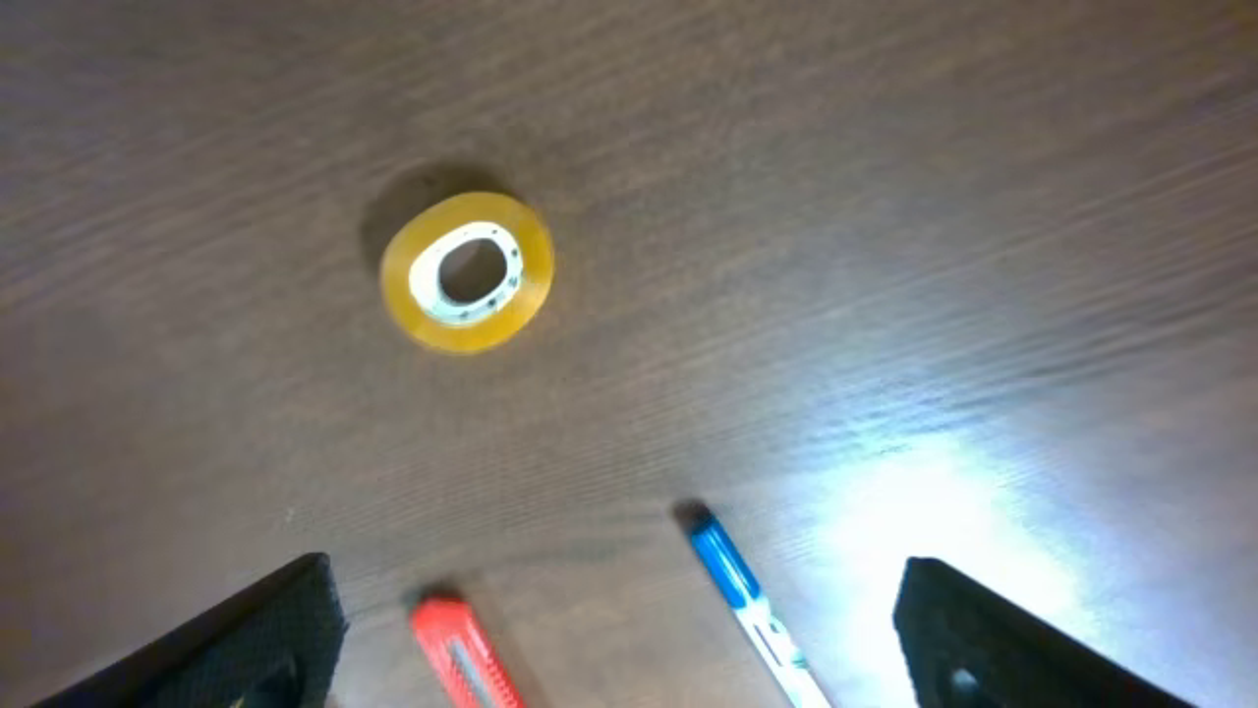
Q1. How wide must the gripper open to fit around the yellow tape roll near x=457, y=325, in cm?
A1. It measures about 6.0 cm.

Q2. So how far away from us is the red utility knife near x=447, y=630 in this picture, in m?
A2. Roughly 0.262 m from the viewpoint.

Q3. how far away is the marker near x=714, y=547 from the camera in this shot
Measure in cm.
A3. The camera is 25.3 cm from the marker near x=714, y=547.

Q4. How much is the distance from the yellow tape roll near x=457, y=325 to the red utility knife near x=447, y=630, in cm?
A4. I'd say 13.2 cm.

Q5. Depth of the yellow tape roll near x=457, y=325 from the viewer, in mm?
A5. The yellow tape roll near x=457, y=325 sits about 220 mm away.

